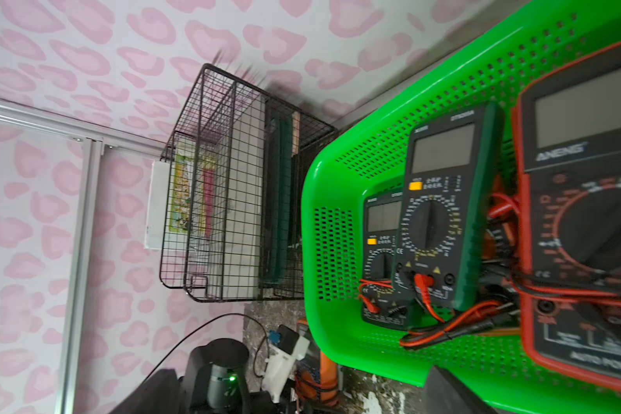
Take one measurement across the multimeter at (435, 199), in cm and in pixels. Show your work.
True size ~ 7.5 cm
Edges: (404, 194), (486, 208)
Size in the image = sqrt((486 - 404)**2 + (208 - 194)**2) = 83 px
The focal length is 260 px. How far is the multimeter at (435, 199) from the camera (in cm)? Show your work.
Distance from the camera = focal length * true size / size in the image = 260 * 7.5 / 83 = 23.5 cm
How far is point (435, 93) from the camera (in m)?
0.25
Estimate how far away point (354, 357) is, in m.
0.30
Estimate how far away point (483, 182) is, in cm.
21.9
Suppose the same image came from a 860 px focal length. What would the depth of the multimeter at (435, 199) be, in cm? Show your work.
Distance from the camera = focal length * true size / size in the image = 860 * 7.5 / 83 = 77.7 cm
